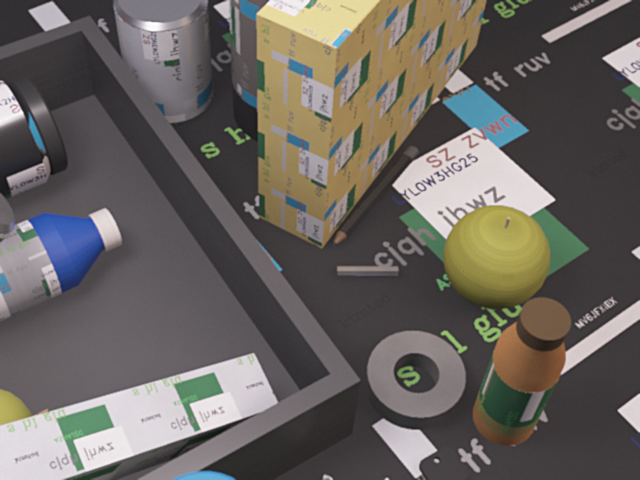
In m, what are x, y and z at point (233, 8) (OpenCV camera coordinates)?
(-0.066, -0.176, 0.727)

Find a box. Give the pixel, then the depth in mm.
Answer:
[346, 97], 644 mm

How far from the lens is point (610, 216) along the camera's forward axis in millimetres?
784

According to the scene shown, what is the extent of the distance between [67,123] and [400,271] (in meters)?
0.313

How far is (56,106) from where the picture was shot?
825 millimetres

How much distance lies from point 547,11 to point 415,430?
479 millimetres

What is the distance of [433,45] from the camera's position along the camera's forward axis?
2.542ft

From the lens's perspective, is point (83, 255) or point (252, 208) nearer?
point (83, 255)

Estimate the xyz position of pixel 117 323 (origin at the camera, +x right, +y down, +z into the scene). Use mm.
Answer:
(-147, 61, 698)

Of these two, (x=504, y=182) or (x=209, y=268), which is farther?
(x=504, y=182)

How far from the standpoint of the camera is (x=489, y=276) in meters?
0.674

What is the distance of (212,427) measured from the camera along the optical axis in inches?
23.00

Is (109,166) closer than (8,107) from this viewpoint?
No

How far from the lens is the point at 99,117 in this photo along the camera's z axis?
82.3cm

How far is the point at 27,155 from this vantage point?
71.2 cm

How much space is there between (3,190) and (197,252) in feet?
0.499

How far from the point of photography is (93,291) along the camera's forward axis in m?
0.714

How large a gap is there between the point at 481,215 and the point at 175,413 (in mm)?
264
